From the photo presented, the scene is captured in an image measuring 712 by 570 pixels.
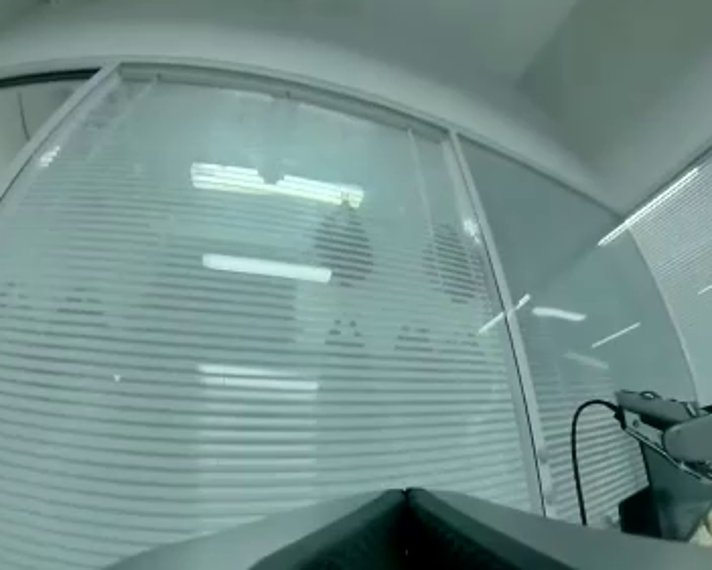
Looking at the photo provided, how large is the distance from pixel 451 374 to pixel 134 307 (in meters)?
0.644

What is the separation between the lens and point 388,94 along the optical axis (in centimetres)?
120.8

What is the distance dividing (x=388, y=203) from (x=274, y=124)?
0.437 metres

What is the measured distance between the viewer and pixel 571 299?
0.905 m

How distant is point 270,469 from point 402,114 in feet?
4.070

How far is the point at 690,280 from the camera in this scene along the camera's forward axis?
1.108m

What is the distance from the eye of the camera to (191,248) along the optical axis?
0.619 metres

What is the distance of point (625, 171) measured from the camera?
5.084 ft

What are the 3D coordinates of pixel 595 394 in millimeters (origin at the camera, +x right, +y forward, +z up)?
(725, 716, -314)

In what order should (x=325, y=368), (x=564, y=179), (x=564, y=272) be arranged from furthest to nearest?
(x=564, y=179) > (x=564, y=272) > (x=325, y=368)

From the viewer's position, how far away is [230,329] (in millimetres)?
552

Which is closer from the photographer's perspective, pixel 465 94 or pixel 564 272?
pixel 564 272

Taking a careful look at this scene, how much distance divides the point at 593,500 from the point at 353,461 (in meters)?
0.664

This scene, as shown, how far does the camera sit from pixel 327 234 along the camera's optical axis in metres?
0.739

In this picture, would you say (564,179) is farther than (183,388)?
Yes

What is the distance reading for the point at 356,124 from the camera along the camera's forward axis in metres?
1.055

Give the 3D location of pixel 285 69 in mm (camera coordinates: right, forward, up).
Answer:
(-279, 1067, 801)

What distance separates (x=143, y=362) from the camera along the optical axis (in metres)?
0.474

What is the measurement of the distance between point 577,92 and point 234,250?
2.815 meters

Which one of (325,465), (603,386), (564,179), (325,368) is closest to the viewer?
(325,465)

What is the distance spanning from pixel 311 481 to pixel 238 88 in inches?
47.11

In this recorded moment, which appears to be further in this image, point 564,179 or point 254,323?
point 564,179

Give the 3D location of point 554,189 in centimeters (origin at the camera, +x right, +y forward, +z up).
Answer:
(95.1, 131.7, 50.7)
